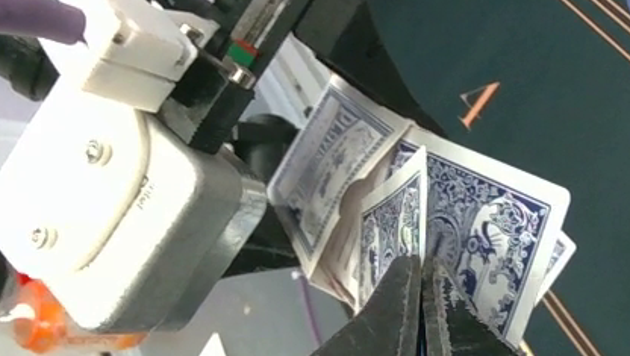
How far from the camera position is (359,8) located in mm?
184

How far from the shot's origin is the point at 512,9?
485 mm

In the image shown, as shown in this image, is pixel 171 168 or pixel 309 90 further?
pixel 309 90

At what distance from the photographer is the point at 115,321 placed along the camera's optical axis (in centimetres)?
13.5

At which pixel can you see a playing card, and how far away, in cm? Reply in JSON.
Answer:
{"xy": [486, 234], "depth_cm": 18.2}

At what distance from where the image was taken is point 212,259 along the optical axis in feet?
0.472

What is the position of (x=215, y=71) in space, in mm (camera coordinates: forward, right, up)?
(133, -18, 20)

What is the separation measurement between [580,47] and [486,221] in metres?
0.301

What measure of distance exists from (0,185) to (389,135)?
0.120m

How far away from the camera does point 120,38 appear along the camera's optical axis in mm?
115

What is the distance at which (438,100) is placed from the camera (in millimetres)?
539

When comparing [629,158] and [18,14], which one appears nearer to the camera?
[18,14]

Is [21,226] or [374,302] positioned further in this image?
[21,226]

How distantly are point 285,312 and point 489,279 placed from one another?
0.520 meters

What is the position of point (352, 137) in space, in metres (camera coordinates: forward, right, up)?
(0.249, 0.015, 0.015)

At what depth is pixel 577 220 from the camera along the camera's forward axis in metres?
0.420

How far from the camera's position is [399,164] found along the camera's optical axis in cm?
22.3

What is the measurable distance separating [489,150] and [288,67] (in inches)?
11.96
